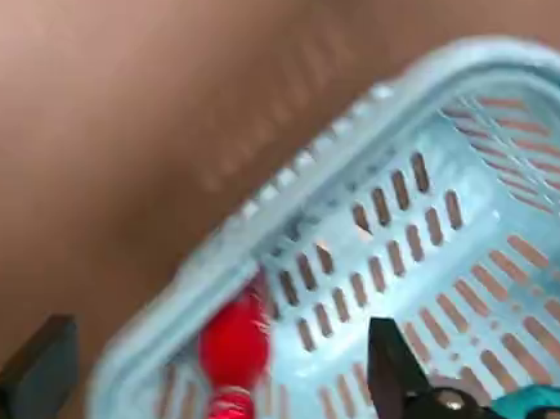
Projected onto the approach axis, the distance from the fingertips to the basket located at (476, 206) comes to 27 cm.
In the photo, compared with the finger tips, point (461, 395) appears lower.
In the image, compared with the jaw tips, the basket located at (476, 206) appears higher.
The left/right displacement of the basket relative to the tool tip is 20 cm right.
